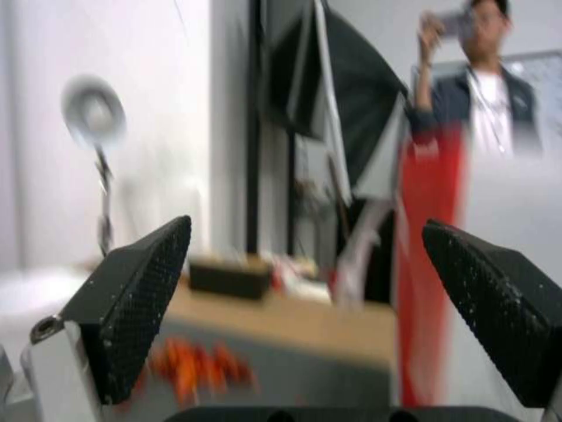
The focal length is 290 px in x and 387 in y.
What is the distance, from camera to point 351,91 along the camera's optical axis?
126.0 cm

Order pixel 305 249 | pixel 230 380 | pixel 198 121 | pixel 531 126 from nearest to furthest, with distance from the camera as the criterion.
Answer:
pixel 230 380 < pixel 198 121 < pixel 531 126 < pixel 305 249

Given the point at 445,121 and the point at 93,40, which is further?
the point at 445,121

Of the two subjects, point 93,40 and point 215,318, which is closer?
point 215,318

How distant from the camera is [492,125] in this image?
1233mm

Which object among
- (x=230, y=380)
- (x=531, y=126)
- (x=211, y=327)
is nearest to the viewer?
(x=230, y=380)

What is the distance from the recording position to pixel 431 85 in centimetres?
128.0

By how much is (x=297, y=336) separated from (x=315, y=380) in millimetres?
135

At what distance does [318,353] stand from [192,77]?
0.709 meters

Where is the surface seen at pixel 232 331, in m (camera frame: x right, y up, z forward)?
(-0.112, -0.204, 0.638)

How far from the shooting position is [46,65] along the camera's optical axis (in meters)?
1.051

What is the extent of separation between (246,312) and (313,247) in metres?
1.262

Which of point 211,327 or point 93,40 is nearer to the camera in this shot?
point 211,327

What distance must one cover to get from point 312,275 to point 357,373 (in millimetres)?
855

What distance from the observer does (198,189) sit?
2.868 feet

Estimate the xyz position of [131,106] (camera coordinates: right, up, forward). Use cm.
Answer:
(-51.7, 26.7, 96.3)

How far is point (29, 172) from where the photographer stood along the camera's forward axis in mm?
1125

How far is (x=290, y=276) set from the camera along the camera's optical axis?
1.340 meters

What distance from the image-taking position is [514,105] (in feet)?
4.067

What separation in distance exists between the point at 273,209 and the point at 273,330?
0.682m

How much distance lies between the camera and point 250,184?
999 mm

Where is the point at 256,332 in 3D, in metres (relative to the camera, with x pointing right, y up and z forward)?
(-0.059, -0.206, 0.640)

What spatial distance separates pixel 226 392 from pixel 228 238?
60.0 cm
